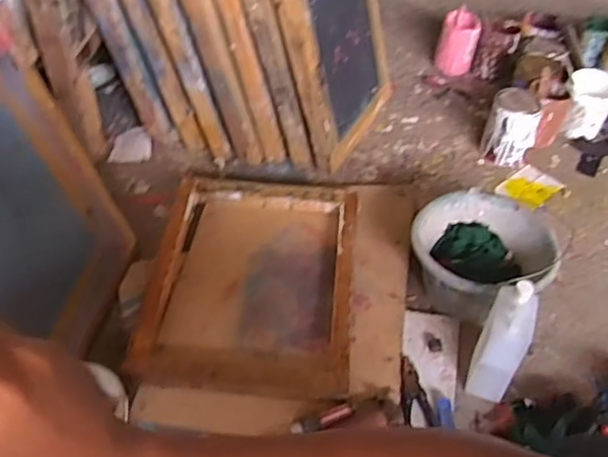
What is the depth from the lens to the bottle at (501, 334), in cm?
100.7
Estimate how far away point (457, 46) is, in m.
1.619
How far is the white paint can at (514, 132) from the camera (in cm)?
137.8
